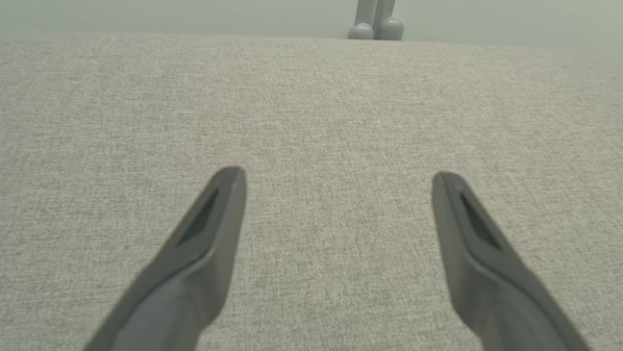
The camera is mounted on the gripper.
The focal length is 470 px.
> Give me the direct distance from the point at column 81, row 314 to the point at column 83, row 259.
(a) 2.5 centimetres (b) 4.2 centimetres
a
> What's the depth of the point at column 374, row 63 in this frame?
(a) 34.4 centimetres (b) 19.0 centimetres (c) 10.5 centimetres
a
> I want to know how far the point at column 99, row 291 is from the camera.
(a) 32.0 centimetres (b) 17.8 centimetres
b
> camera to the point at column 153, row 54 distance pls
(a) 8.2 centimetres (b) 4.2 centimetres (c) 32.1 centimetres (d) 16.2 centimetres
c
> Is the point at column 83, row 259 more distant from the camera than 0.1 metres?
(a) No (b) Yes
b
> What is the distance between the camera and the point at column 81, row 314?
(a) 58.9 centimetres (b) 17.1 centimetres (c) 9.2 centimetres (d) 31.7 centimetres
b
